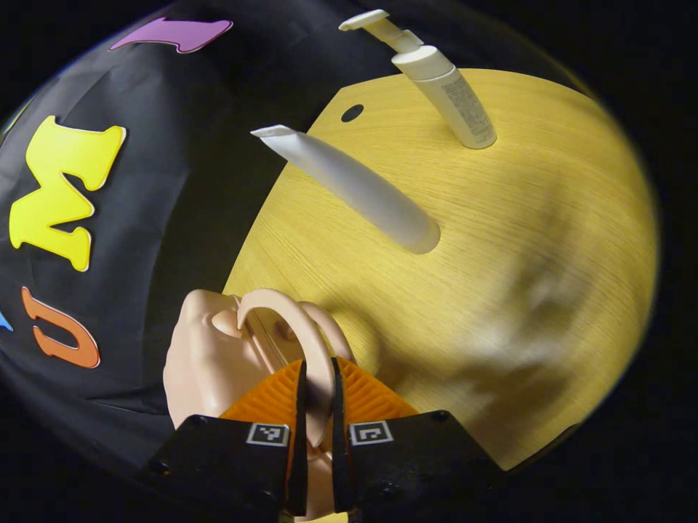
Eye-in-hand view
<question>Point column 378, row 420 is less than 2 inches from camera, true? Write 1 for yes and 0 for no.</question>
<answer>0</answer>
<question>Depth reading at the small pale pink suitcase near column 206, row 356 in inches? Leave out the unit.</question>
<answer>4.4</answer>
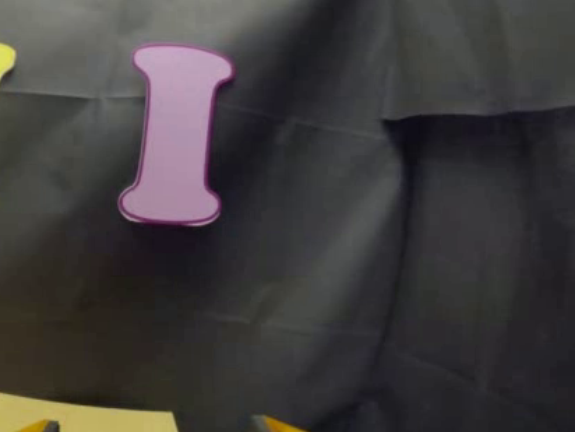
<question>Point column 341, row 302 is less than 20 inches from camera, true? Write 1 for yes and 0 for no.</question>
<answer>0</answer>
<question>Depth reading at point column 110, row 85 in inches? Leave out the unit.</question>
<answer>27.4</answer>
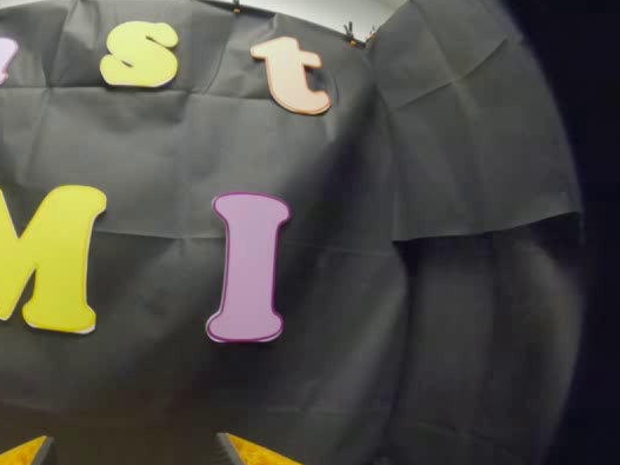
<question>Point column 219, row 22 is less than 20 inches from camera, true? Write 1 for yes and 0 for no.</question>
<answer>0</answer>
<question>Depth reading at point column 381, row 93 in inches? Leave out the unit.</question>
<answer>43.0</answer>
